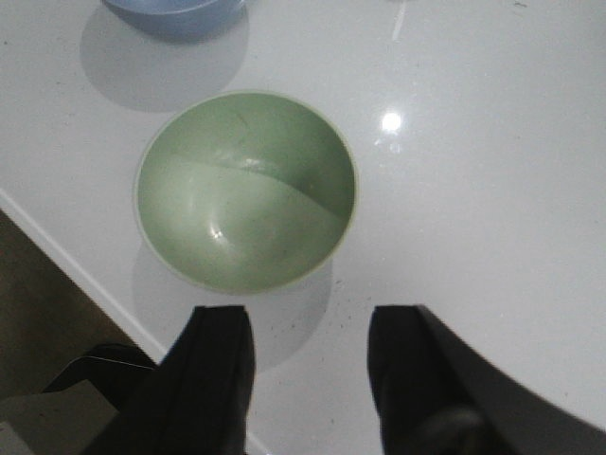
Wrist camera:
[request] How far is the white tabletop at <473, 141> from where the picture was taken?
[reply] Estimated at 354 millimeters.
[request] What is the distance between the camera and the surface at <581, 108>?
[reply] Around 363 millimeters.
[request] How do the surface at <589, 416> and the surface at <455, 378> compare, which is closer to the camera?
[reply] Going with the surface at <455, 378>.
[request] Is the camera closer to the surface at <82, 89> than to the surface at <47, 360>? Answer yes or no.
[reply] Yes.
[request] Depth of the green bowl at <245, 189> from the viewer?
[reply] It's 323 millimeters away.
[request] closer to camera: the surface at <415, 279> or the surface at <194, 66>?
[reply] The surface at <415, 279> is closer.
